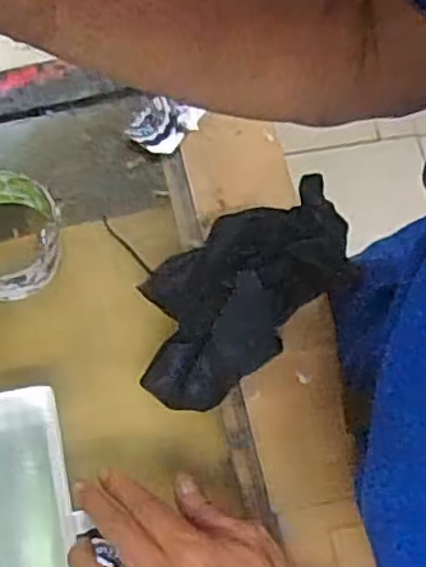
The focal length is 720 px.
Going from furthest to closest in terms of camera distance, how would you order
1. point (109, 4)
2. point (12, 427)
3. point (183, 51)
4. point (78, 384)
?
point (78, 384)
point (12, 427)
point (183, 51)
point (109, 4)

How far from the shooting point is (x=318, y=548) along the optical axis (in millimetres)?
473

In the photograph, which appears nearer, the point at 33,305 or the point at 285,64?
the point at 285,64

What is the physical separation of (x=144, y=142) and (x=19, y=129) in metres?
0.098

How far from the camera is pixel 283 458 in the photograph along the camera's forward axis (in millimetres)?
490

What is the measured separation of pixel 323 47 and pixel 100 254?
0.839 ft

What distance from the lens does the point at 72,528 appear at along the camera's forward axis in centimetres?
45.5

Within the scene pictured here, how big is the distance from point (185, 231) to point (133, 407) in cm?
13.8

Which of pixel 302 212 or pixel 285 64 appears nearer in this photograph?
pixel 285 64

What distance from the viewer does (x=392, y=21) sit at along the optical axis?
356 mm

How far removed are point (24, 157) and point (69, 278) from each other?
0.337 ft

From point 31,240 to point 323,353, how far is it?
23.6 centimetres

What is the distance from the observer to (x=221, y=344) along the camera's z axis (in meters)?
0.491

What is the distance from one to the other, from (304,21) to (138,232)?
26.8 centimetres

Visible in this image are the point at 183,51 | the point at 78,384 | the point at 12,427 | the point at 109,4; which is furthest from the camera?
the point at 78,384

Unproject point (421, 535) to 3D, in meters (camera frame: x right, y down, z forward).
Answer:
(0.105, 0.130, 0.372)

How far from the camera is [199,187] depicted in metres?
0.552

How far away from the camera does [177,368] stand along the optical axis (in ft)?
1.589

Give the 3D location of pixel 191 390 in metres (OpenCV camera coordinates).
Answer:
(-0.015, 0.074, 0.483)

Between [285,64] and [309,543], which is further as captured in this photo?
[309,543]

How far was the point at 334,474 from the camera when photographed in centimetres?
48.8

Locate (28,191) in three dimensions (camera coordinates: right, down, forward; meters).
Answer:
(-0.132, -0.065, 0.506)

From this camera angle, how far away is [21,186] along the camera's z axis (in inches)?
19.78
